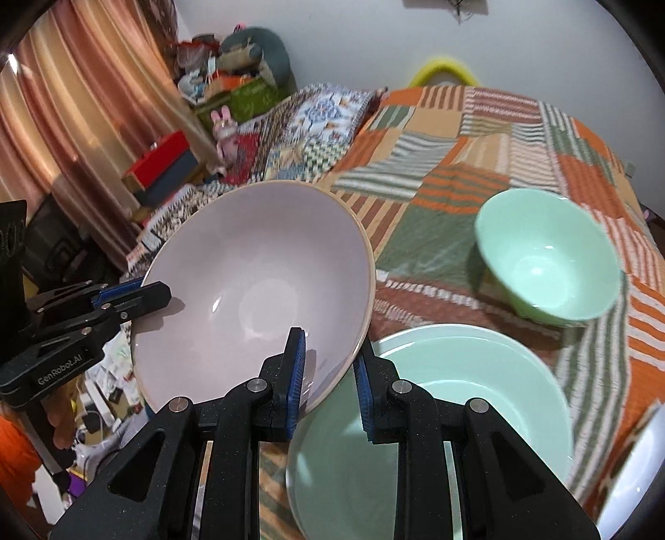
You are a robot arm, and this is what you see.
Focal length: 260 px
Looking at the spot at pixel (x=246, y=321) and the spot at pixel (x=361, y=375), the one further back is the spot at pixel (x=246, y=321).
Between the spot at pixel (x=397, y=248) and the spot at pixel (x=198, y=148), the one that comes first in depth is the spot at pixel (x=397, y=248).
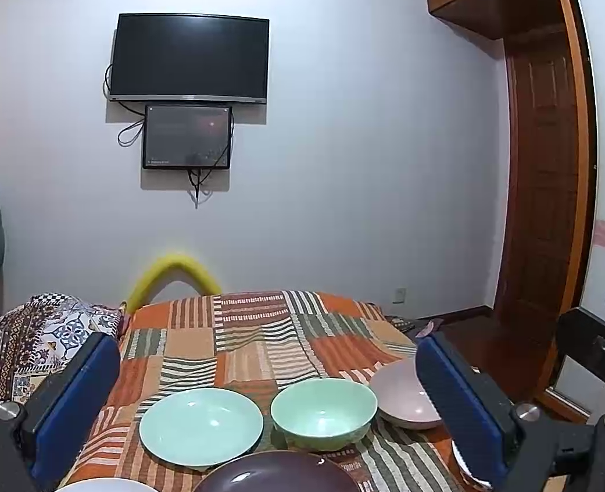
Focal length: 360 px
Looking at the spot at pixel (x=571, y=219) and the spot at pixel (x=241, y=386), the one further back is the spot at pixel (x=571, y=219).
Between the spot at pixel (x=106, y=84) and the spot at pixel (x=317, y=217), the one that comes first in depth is the spot at pixel (x=106, y=84).
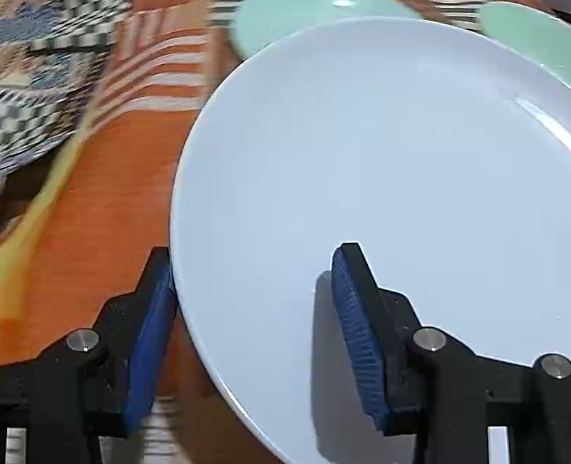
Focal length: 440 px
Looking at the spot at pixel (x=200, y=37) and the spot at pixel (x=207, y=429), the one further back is the spot at pixel (x=200, y=37).
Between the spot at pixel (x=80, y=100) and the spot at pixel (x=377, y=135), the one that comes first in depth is the spot at pixel (x=377, y=135).
